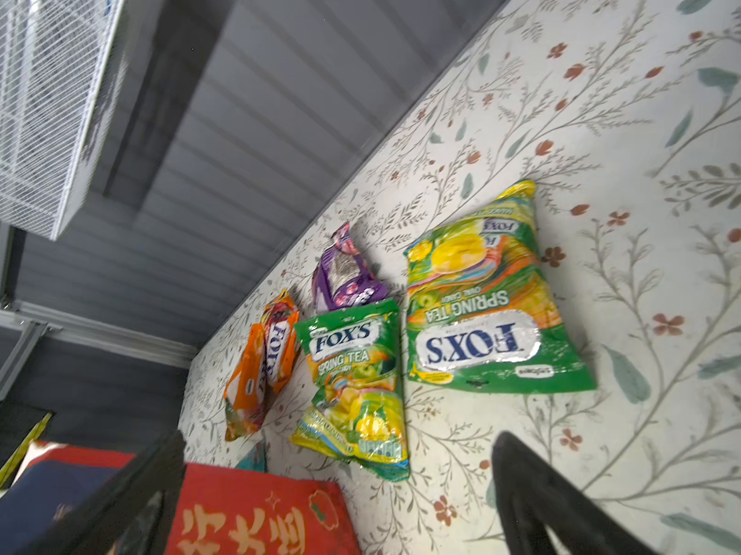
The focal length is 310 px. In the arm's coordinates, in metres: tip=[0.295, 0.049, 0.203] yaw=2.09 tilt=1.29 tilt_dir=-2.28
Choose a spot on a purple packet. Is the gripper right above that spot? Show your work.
Purple packet: at (346, 286)
Where the gripper would land: (568, 488)
Offset right in the image ≈ -0.149 m
Offset up in the image ≈ 0.204 m
Image right, in the arm's axes = (cos(yaw), sin(yaw)) = (cos(2.09), sin(2.09)) = (-0.496, 0.868)
Image up, in the arm's axes = (-sin(yaw), cos(yaw)) = (-0.868, -0.496)
Move = offset right × image right + offset up × image up = -0.149 × (-0.496, 0.868) + 0.204 × (-0.868, -0.496) = (-0.103, -0.231) m
New position = tip + move = (0.295, 0.049) + (-0.103, -0.231) = (0.192, -0.182) m
Distance to move = √((-0.103)² + (-0.231)²) = 0.253 m
Lined up (within 0.02 m)? 0.253 ≥ 0.02, so no
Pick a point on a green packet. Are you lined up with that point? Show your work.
Green packet: at (352, 426)
Where the gripper would land: (568, 488)
Offset right in the image ≈ -0.156 m
Offset up in the image ≈ 0.056 m
Image right, in the arm's axes = (cos(yaw), sin(yaw)) = (cos(2.09), sin(2.09)) = (-0.496, 0.868)
Image up, in the arm's axes = (-sin(yaw), cos(yaw)) = (-0.868, -0.496)
Move = offset right × image right + offset up × image up = -0.156 × (-0.496, 0.868) + 0.056 × (-0.868, -0.496) = (0.029, -0.163) m
New position = tip + move = (0.295, 0.049) + (0.029, -0.163) = (0.324, -0.114) m
Distance to move = √(0.029² + (-0.163)²) = 0.166 m
Lined up (within 0.02 m)? 0.166 ≥ 0.02, so no
